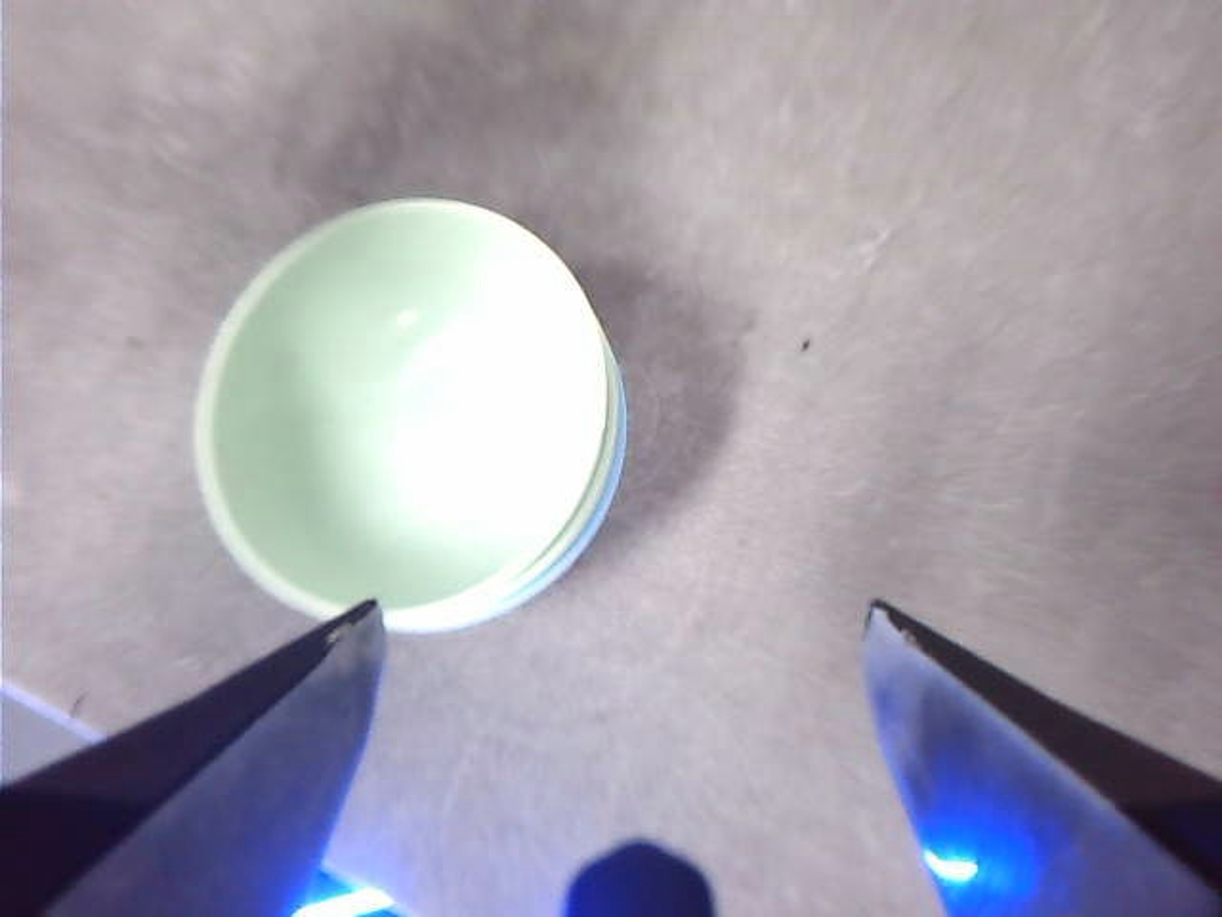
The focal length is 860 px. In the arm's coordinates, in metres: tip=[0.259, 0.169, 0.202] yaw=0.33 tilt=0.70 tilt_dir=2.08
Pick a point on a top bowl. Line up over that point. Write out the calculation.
Top bowl: at (400, 411)
Where the gripper would land: (696, 690)
Offset right in the image ≈ -0.117 m
Offset up in the image ≈ 0.108 m
Image right, in the arm's axes = (cos(yaw), sin(yaw)) = (cos(0.33), sin(0.33)) = (0.946, 0.324)
Image up, in the arm's axes = (-sin(yaw), cos(yaw)) = (-0.324, 0.946)
Move = offset right · image right + offset up · image up = -0.117 · (0.946, 0.324) + 0.108 · (-0.324, 0.946) = (-0.146, 0.064) m
Goal = tip + move = (0.259, 0.169) + (-0.146, 0.064) = (0.113, 0.233) m
Distance to move = √((-0.146)² + 0.064²) = 0.159 m
Lined up already (within 0.02 m)? 0.159 ≥ 0.02, so no
